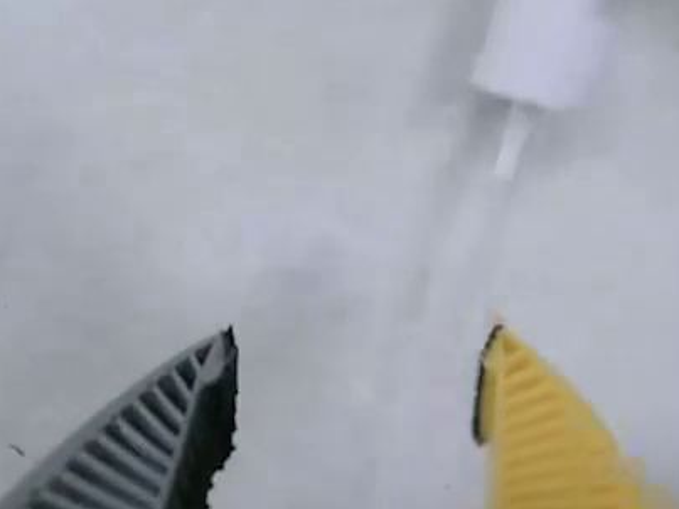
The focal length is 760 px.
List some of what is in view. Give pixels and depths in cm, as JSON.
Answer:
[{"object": "tabletop", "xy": [10, 90], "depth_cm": 18.9}]

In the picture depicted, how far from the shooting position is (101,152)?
189 mm

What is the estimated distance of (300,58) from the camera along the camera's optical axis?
173 mm

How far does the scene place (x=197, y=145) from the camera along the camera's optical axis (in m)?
0.184

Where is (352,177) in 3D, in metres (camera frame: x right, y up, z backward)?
(0.003, 0.018, -0.179)

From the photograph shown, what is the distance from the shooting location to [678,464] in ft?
0.611

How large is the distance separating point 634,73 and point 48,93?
0.138 m

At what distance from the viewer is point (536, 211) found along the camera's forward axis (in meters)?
0.177

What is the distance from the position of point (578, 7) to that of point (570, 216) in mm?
46

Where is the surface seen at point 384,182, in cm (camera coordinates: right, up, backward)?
(1.1, 1.7, -17.9)

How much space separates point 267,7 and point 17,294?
10.5 centimetres

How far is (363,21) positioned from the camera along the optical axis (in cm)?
16.8

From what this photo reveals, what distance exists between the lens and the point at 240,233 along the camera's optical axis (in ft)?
0.616

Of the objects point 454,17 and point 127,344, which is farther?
point 127,344

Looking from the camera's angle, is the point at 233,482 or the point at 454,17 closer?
the point at 454,17

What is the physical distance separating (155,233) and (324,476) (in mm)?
77

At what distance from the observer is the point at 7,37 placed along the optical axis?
0.186m
